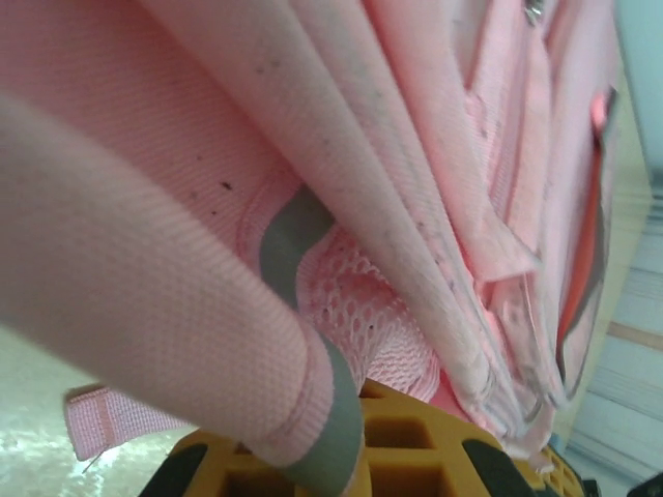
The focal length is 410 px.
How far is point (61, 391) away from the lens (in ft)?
0.483

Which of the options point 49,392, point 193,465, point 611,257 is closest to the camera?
point 193,465

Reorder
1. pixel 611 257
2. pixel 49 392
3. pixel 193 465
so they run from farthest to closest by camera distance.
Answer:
1. pixel 611 257
2. pixel 49 392
3. pixel 193 465

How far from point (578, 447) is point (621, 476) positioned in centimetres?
6.4

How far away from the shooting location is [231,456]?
6.1cm

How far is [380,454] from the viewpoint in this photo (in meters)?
0.060

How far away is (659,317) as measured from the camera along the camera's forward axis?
26.96 inches

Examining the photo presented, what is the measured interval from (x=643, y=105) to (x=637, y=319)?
35.9 centimetres

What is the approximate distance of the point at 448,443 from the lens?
63 mm

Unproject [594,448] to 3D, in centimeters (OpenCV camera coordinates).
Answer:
(44.6, 33.6, 67.4)

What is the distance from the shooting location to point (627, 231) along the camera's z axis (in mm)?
644

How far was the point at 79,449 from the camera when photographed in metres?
0.155

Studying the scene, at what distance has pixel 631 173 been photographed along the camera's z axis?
0.589 meters

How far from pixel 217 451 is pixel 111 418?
126 millimetres

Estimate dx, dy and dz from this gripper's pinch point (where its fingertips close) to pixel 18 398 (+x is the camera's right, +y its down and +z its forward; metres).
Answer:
(-0.109, 0.017, 0.046)

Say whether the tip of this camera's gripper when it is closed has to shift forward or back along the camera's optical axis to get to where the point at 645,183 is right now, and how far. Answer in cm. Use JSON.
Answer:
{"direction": "forward", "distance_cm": 57.3}

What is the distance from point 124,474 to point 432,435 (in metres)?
0.160

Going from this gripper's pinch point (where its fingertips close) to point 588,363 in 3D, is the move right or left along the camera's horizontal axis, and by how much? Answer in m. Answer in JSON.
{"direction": "right", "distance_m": 0.426}

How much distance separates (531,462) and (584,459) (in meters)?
0.560

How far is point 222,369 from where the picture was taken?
5.1cm

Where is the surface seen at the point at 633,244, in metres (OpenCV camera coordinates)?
(0.525, -0.006, 0.691)

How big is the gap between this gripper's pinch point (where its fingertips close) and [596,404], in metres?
0.793

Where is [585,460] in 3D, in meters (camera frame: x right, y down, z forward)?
(0.432, 0.355, 0.674)

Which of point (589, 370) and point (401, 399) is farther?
point (589, 370)

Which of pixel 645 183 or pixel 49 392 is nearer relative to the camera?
pixel 49 392

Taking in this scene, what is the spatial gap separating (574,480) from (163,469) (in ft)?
1.002

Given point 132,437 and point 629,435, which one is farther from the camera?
point 629,435
